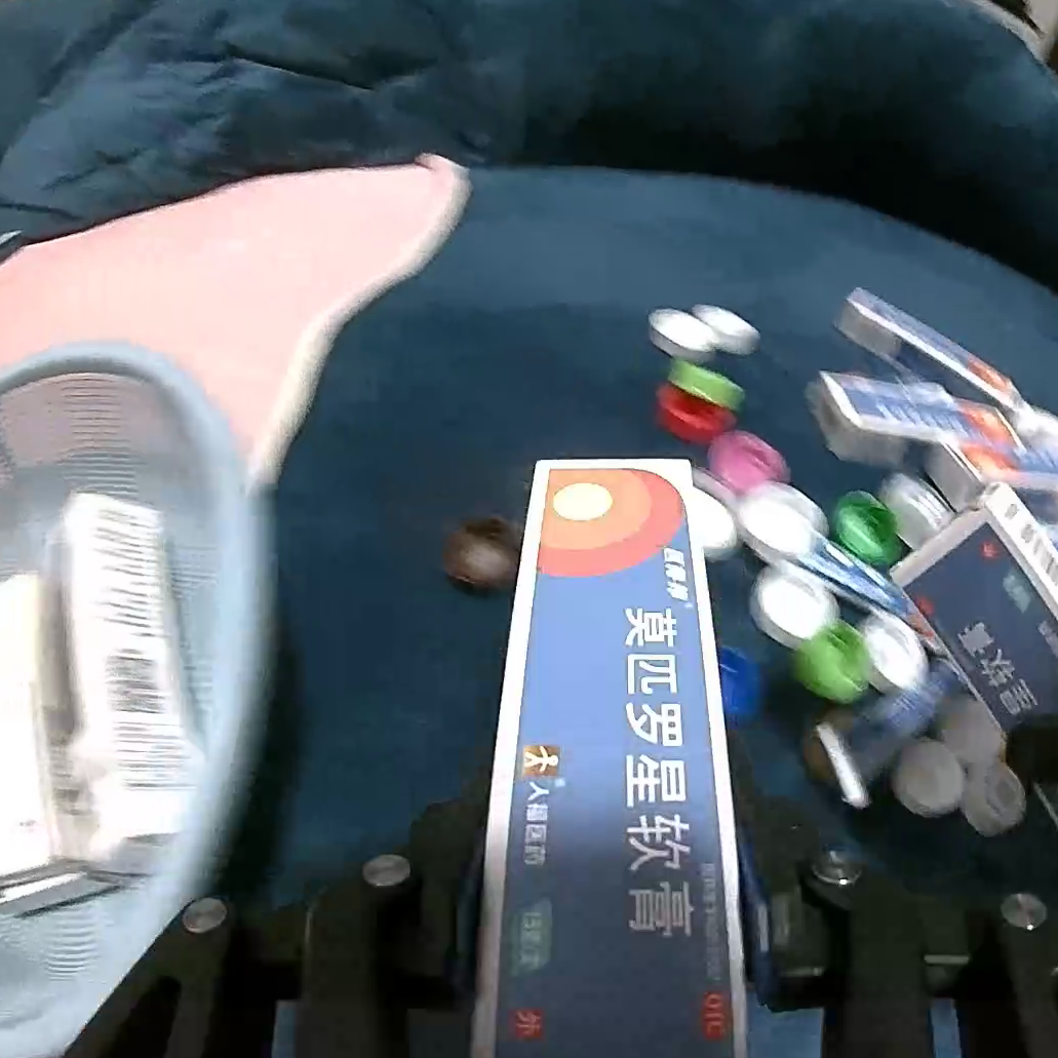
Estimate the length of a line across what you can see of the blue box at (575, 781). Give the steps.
Physical span ≈ 3.8 cm
Opposite edges: (492, 781), (730, 781)
Span in pixels = 730 - 492 = 238 px
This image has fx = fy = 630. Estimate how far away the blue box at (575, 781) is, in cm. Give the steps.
Distance from the camera = focal length · physical span / span in pixels = 630 · 3.8 / 238 = 10.1 cm
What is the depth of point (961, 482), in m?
0.284
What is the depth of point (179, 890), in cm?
11.0
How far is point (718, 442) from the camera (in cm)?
30.0
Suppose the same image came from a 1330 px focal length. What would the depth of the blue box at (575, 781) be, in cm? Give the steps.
Distance from the camera = focal length · physical span / span in pixels = 1330 · 3.8 / 238 = 21.2 cm
